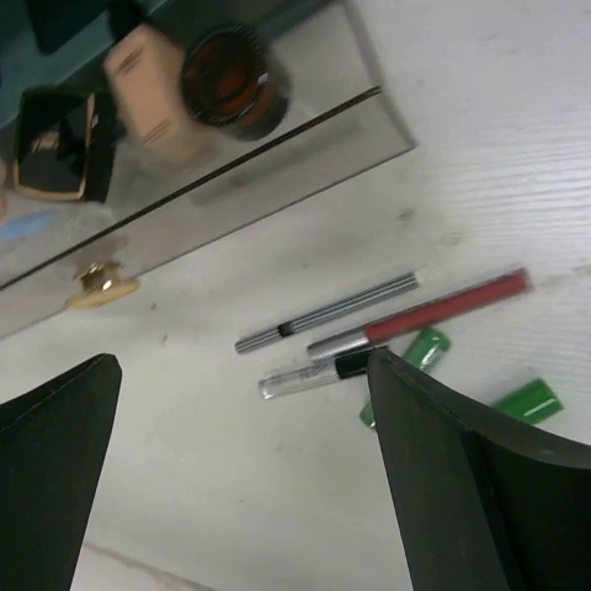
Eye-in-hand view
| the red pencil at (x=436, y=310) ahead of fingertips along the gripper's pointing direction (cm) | 9.0 |
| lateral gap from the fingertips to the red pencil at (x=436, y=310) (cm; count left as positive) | -10.6 |
